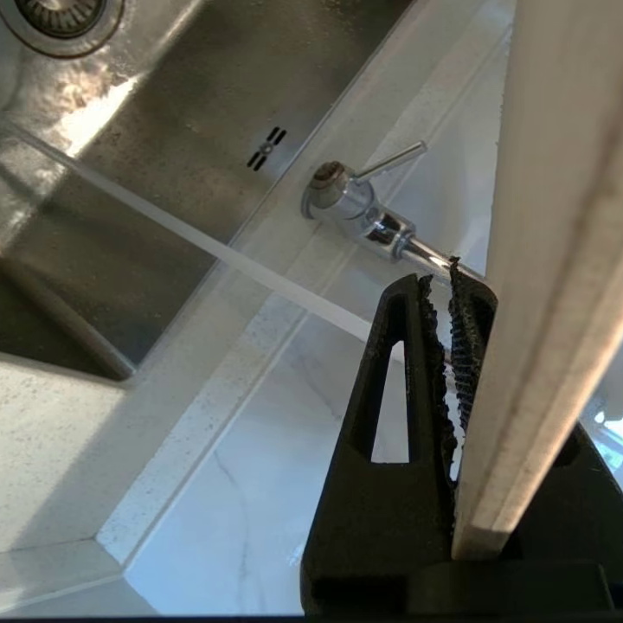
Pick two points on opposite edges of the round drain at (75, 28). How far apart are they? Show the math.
Real span ≈ 9.2 cm
Endpoints: (9, 28), (115, 28)
Apparent span = 115 - 9 = 106 px
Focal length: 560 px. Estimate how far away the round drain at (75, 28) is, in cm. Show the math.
Distance = focal length · real span / apparent span = 560 · 9.2 / 106 = 48.6 cm
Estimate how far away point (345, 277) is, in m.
0.612
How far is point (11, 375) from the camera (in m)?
0.369
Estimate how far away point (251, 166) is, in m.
0.535
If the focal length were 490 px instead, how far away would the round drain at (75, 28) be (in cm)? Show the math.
Distance = focal length · real span / apparent span = 490 · 9.2 / 106 = 42.5 cm
